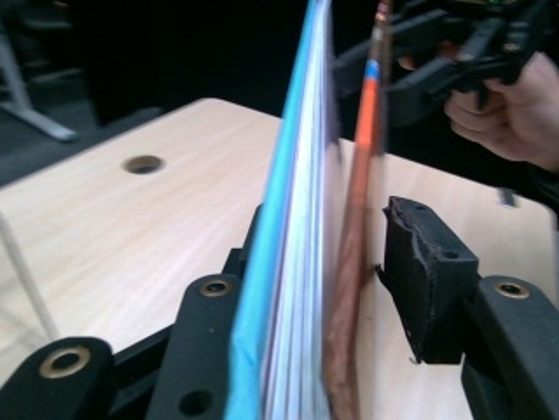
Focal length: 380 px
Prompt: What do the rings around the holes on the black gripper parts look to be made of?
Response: Brass-coloured metal

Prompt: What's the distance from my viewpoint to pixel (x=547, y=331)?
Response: About 5.7 centimeters

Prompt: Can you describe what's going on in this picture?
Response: A black gripper is around a thin, upright item with a bright blue edge and white page-like layers, with an orange and brown edge beside it. Behind it is a light-coloured table with a round hole in it, and a hand is holding another black mechanical device on the right. The background is mostly dark.

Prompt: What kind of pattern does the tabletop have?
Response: It has a pale, light wood-grain look.

